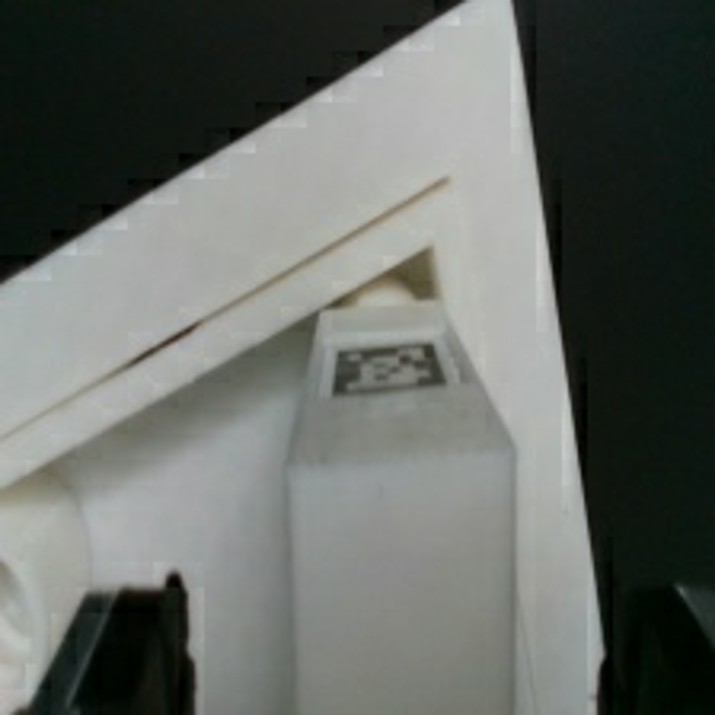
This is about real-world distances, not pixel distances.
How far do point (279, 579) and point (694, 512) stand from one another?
13.4cm

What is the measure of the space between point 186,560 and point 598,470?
0.432ft

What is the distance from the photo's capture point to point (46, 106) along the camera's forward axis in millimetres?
146

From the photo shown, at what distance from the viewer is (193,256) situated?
12.3 cm

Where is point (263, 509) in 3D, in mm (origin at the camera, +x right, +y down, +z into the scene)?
(-31, 28, 159)

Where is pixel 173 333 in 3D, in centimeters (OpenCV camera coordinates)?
(-4.7, -0.3, 12.6)

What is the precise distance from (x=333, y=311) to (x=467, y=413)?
2.25 inches

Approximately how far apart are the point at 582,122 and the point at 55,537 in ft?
0.549

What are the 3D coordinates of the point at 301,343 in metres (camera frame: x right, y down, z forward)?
(-0.018, -0.001, 0.152)

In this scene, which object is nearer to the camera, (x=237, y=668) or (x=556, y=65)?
(x=556, y=65)

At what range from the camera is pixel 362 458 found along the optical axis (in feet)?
0.217

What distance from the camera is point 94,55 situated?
0.144 meters

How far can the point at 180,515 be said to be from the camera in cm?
15.9

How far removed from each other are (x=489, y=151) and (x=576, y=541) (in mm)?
62

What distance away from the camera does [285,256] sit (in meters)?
0.123

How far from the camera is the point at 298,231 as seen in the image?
12.2 cm

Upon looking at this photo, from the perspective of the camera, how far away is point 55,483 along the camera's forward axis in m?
0.154

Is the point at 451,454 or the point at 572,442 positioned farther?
the point at 572,442

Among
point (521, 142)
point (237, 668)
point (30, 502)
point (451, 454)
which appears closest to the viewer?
point (451, 454)

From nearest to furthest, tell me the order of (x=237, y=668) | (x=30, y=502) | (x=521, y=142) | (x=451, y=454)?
(x=451, y=454) < (x=521, y=142) < (x=30, y=502) < (x=237, y=668)

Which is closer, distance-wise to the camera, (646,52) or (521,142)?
(521,142)

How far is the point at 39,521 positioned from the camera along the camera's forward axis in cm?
14.4
